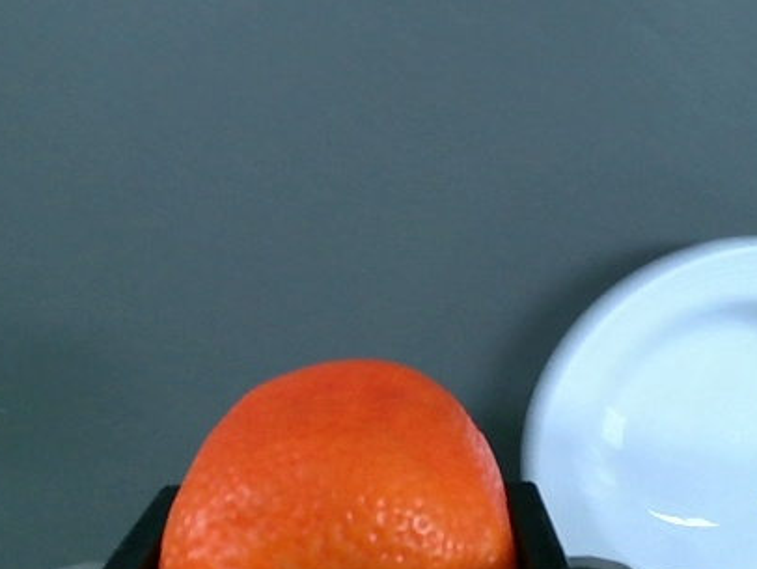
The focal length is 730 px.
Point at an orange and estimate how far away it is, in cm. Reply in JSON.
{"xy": [340, 555], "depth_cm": 11.8}
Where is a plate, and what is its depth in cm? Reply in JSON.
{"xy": [733, 428], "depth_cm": 40.2}
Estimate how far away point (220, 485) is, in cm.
12.6
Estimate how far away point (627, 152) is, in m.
0.371
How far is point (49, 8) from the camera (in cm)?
33.4
